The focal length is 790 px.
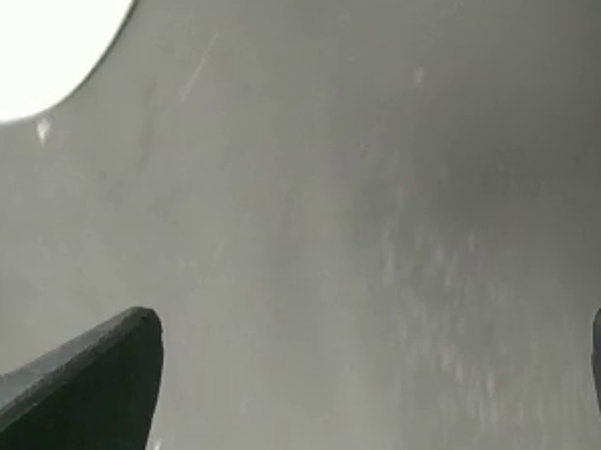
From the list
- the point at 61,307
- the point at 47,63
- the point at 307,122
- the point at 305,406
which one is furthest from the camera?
the point at 61,307

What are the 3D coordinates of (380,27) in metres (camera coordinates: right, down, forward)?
(0.017, -0.042, 0.166)

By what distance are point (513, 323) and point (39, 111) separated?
0.529 feet

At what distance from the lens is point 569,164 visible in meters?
0.15

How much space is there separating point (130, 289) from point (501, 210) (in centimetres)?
12.7

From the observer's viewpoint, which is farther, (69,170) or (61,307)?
(61,307)

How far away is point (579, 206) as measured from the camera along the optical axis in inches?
5.80

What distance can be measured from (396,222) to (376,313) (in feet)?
0.08

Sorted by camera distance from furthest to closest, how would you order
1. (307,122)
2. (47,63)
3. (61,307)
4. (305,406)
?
(61,307)
(47,63)
(305,406)
(307,122)

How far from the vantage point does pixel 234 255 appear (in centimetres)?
21.1

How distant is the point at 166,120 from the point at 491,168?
95mm

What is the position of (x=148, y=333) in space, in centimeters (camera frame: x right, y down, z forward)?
(-2.7, 1.9, 14.5)

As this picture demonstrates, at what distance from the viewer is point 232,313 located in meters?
0.22

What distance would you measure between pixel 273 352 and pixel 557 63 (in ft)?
0.36

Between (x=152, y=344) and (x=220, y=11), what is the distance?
86mm

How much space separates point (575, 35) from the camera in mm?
140

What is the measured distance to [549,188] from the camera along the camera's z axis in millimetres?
150

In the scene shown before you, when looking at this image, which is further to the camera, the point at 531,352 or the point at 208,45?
the point at 208,45

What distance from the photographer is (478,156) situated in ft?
0.52

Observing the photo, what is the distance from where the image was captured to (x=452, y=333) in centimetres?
17.4

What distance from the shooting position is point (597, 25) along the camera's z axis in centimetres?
13.7

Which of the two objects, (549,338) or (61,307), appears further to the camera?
(61,307)

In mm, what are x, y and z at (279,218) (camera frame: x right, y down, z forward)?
(-5, -2, 198)
